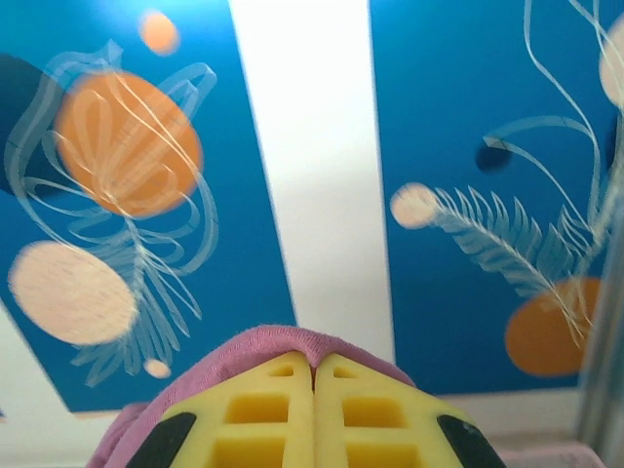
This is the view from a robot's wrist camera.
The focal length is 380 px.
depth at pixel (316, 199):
17.1 inches.
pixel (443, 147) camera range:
15.6 inches.
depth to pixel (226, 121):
15.8 inches.
